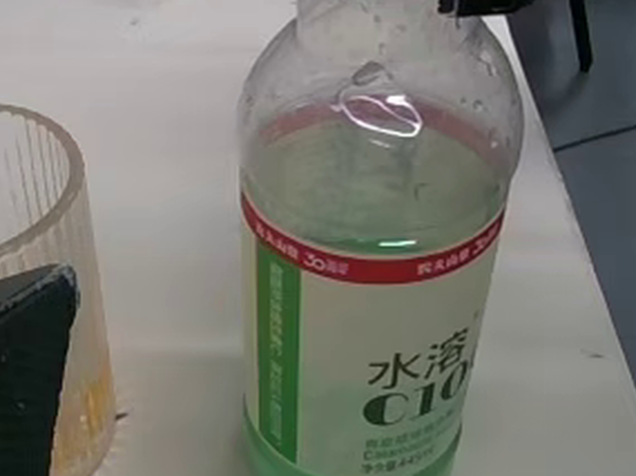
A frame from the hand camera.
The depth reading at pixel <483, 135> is 177mm.
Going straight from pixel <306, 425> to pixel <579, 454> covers 95mm.
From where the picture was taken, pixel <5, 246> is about 192mm away.
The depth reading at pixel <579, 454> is 268mm.
